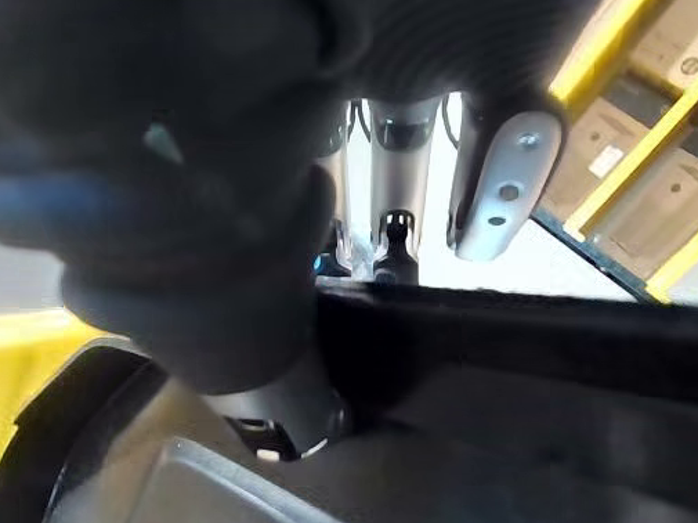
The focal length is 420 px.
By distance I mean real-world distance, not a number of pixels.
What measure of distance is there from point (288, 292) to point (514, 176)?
5.7 cm

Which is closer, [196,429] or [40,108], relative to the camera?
[40,108]

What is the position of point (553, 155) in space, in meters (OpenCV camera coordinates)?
(0.045, -0.023, 0.094)

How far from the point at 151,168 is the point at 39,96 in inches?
0.46

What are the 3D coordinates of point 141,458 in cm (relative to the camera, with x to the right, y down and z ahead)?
(-8.0, 7.6, 15.9)

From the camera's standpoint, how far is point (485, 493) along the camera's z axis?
0.086m

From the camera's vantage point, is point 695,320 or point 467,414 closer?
point 695,320

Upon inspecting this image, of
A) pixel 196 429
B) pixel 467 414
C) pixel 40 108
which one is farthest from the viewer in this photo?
pixel 196 429

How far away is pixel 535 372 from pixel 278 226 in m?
0.058

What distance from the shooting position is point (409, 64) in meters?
0.065

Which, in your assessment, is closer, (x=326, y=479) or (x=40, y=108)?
(x=40, y=108)

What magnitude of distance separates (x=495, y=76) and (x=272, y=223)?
1.78 inches

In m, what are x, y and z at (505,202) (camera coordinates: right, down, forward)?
(0.036, -0.014, 0.098)

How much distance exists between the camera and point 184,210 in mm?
54

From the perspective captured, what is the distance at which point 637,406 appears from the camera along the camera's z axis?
0.230 ft

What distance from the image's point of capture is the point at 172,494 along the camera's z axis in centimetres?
13.0

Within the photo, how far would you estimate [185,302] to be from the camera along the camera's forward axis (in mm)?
63

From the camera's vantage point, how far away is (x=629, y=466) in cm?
6.9

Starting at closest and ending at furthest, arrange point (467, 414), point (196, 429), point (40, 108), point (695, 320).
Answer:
point (40, 108), point (695, 320), point (467, 414), point (196, 429)

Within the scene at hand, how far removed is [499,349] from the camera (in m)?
0.085

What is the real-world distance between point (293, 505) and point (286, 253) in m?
0.070

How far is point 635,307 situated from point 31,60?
9.1cm

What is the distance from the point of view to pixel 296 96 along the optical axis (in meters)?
0.054
